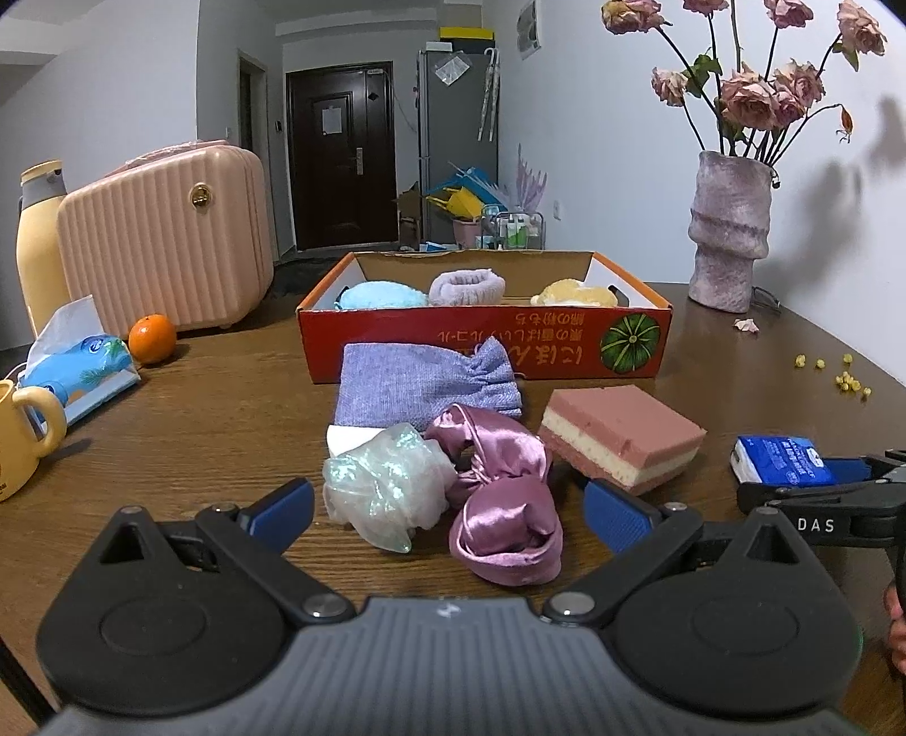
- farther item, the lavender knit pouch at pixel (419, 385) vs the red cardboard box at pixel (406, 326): red cardboard box
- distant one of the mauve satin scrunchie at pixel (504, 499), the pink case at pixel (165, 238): pink case
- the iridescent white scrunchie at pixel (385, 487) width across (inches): 2.3
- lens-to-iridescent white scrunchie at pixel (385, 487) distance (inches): 7.5
